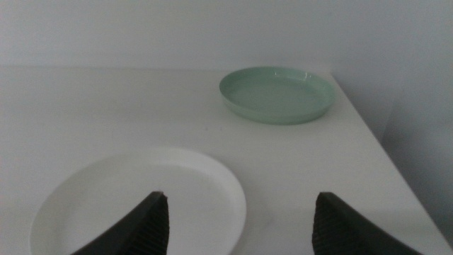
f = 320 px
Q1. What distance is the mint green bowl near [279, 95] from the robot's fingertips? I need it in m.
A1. About 0.434m.

